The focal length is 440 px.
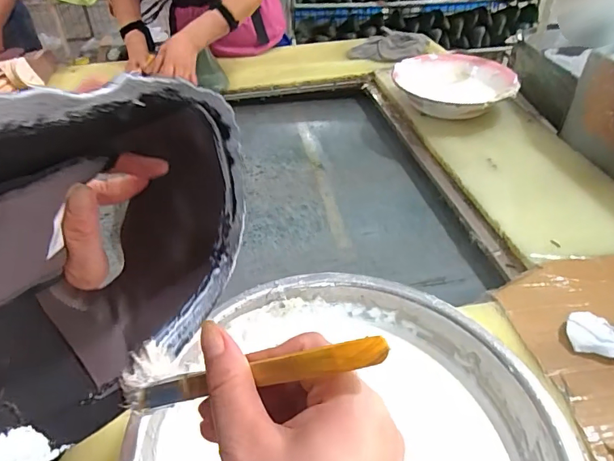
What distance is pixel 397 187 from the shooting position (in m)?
0.893

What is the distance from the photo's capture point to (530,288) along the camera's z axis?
60.0 centimetres

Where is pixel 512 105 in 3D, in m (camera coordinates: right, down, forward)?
(0.433, -0.264, 0.970)

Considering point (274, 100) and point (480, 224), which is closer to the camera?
point (480, 224)

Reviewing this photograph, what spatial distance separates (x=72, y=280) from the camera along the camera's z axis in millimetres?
261

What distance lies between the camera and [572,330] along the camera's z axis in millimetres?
527

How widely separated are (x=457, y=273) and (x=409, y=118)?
42.9 cm

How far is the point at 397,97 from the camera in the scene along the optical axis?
41.65 inches

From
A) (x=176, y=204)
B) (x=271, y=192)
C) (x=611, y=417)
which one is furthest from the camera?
(x=271, y=192)

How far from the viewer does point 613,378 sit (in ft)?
1.628

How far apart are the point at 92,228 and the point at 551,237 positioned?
2.114ft

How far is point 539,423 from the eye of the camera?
0.375 m

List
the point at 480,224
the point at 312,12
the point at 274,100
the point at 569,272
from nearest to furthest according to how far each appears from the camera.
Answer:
1. the point at 569,272
2. the point at 480,224
3. the point at 274,100
4. the point at 312,12

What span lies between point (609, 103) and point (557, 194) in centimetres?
17.6

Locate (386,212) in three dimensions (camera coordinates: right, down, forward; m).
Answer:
(0.146, -0.034, 0.830)

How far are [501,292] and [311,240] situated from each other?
30.8cm

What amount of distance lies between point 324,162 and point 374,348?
2.652 feet

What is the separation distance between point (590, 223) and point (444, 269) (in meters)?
0.222

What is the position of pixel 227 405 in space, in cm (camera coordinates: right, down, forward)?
(-3.3, 7.3, 18.3)

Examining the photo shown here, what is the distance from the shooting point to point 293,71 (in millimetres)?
1229

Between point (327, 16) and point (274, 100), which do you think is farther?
point (327, 16)

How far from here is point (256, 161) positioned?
3.109 ft

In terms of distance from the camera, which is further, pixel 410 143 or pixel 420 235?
pixel 410 143
